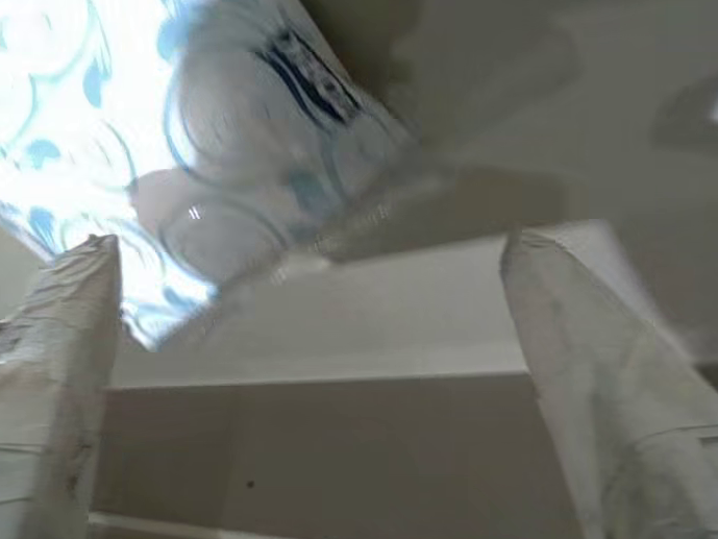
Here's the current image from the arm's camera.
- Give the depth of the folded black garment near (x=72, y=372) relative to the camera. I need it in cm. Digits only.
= folded black garment not found
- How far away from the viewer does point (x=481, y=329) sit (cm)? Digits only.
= 45.7
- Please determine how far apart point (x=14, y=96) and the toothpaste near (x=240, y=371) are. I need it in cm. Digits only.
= not found
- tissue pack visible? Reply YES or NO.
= YES
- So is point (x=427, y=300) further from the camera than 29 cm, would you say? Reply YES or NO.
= YES
